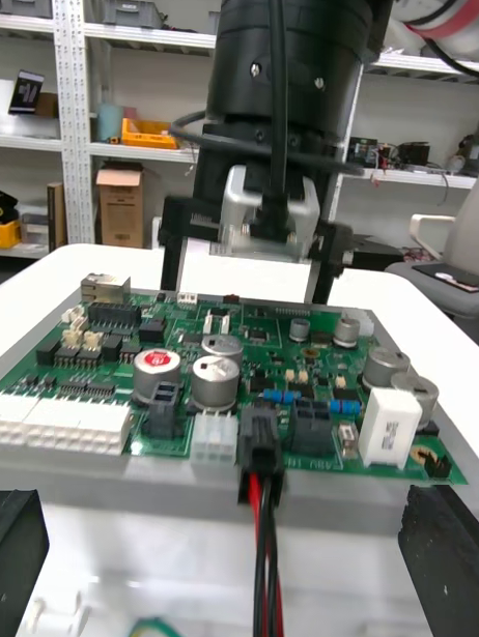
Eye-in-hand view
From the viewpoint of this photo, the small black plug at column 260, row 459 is 0.12 m away.
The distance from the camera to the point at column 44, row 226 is 2.41 m.
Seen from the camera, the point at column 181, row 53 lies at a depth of 2.28 m.
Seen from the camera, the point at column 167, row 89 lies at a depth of 2.37 m.
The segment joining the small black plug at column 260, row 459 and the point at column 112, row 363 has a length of 0.09 m.
